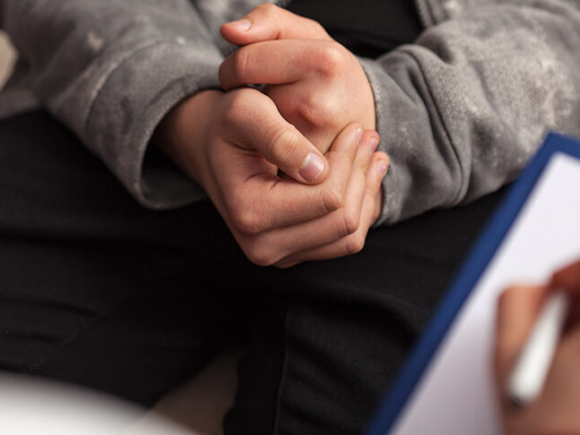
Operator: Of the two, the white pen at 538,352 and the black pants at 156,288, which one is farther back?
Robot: the black pants
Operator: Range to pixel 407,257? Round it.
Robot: about 23 inches
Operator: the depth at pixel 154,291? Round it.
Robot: about 25 inches
